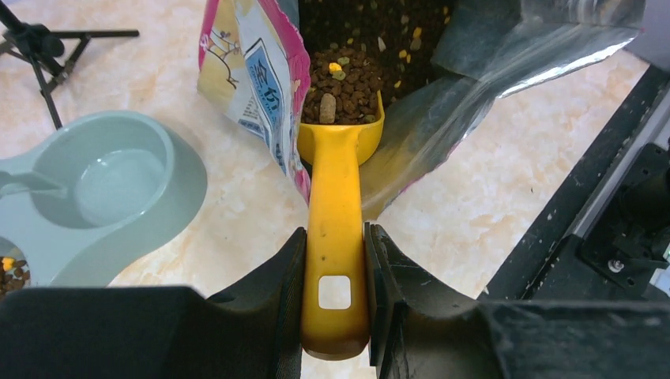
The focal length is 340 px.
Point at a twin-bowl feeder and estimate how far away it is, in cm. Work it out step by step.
Position in the image: (190, 178)
Edges: (60, 129), (130, 263)
Span in the image = sqrt((130 - 60)**2 + (263 - 129)**2) = 151 px
Real span ~ 15.0 cm
Distance = focal length * real span / span in the image = 340 * 15.0 / 151 = 33.8 cm
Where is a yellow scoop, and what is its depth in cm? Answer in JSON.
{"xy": [335, 174], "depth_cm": 15.4}
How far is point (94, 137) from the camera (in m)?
0.354
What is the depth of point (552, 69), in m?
0.145
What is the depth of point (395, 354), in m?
0.071
